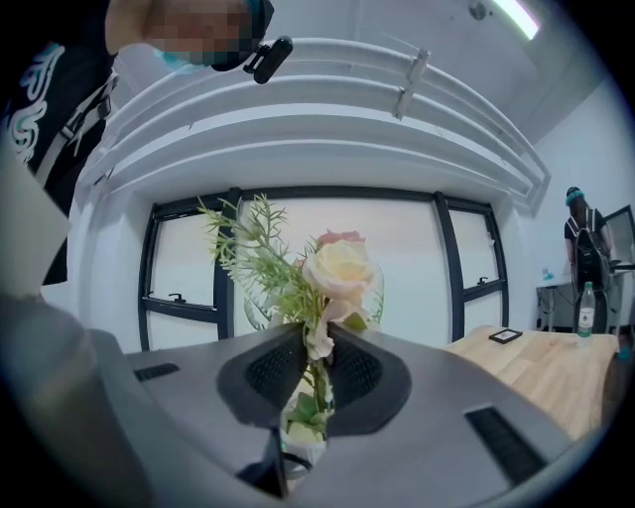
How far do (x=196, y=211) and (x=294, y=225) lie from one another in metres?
0.80

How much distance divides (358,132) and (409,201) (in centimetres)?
70.6

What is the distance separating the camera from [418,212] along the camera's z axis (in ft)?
3.68

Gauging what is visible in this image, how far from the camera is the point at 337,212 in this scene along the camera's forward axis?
3.557ft

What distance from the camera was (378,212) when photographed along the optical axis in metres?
1.10

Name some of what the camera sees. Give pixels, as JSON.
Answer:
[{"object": "cream rose", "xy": [339, 269]}, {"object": "stems", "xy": [317, 380]}]

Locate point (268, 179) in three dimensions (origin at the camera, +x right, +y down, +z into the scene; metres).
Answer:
(-0.346, -0.498, 0.954)

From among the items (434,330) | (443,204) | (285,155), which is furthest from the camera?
(443,204)

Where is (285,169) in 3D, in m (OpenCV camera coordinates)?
(-0.210, -0.521, 0.875)

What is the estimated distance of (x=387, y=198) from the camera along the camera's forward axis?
1.12 meters

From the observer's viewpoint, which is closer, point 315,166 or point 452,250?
point 315,166

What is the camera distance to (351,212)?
3.576ft

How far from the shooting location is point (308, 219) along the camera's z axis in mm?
1064

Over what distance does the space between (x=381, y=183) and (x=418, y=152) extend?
377 millimetres

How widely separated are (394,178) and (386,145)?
9.47 inches

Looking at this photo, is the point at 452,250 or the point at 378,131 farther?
the point at 452,250

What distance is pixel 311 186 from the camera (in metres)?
1.06

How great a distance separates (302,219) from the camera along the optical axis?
106.2 cm
